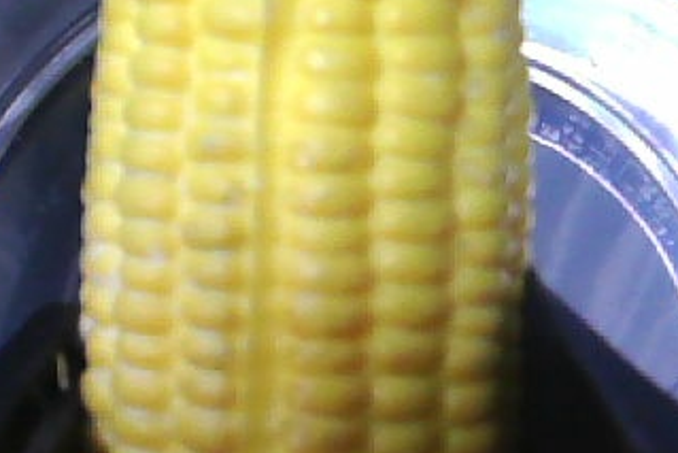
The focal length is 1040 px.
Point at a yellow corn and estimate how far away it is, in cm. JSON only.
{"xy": [309, 183], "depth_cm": 9.2}
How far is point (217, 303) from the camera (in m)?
0.092
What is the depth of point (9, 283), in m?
0.204
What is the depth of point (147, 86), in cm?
9.7
